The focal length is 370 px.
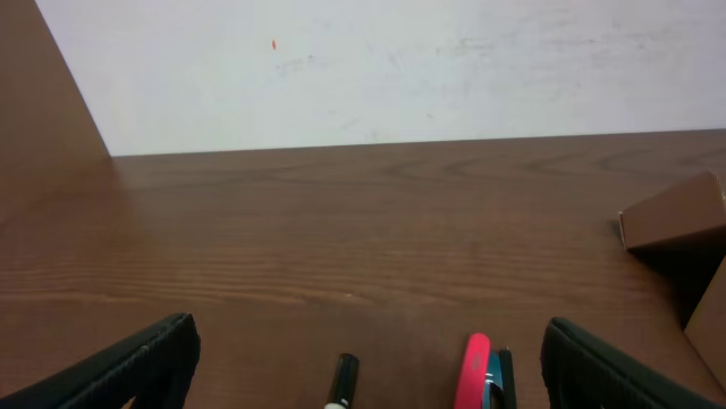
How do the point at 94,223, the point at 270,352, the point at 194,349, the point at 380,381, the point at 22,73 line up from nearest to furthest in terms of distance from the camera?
the point at 194,349, the point at 380,381, the point at 270,352, the point at 94,223, the point at 22,73

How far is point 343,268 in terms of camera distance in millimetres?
361

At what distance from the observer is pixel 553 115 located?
54.4cm

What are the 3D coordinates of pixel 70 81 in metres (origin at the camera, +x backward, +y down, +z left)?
(-0.574, -0.195, 0.465)

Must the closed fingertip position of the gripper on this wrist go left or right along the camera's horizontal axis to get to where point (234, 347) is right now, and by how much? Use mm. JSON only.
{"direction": "left", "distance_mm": 104}

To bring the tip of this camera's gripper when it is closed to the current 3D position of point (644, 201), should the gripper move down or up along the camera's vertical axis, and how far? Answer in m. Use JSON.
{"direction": "up", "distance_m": 0.037}

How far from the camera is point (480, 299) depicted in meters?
0.315

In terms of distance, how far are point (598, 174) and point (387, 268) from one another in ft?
1.050

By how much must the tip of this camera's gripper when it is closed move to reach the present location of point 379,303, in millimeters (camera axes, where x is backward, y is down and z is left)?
(-224, 52, -12)

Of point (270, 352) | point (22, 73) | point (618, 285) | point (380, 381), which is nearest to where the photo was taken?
point (380, 381)

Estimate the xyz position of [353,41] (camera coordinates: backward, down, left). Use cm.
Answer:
(-50.8, -22.6, 1.8)

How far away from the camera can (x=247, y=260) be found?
0.382 metres

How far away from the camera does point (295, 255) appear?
1.259 feet

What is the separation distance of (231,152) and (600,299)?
22.03 inches

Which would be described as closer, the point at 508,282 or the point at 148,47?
the point at 508,282

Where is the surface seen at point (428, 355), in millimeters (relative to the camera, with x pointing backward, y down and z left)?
(-273, 111, -46)

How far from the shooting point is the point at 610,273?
328 millimetres

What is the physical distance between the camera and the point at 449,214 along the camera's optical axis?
0.426 meters

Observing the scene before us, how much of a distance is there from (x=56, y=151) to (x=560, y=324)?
0.711 metres

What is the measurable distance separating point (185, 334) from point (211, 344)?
23.4 cm

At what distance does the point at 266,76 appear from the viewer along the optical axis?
54.5 cm

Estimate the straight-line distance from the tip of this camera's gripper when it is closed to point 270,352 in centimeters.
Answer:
22.0

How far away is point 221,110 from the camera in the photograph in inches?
22.90

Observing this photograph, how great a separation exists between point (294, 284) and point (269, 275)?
0.031m

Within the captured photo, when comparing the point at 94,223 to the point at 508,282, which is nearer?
the point at 508,282

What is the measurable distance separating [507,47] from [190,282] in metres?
0.487
